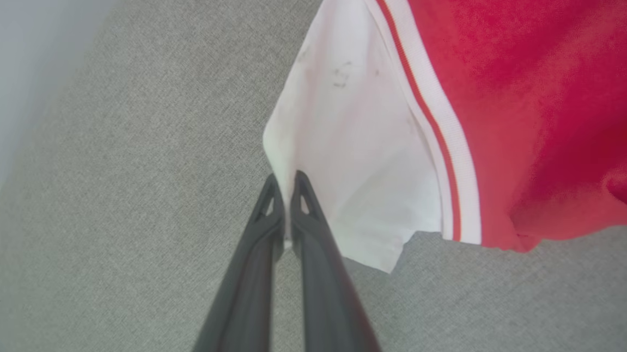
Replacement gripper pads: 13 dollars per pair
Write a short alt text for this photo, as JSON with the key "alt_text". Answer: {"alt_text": "A robot gripper at the edge of a piece of fabric lying on a plain surface."}
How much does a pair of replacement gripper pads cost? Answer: A pair of replacement gripper pads costs 13 dollars.
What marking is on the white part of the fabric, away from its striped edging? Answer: There are a few small, faint dark smudges on it.
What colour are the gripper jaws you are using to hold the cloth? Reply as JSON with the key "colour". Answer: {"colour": "dark grey"}
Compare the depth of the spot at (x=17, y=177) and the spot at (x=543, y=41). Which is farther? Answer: The spot at (x=17, y=177)
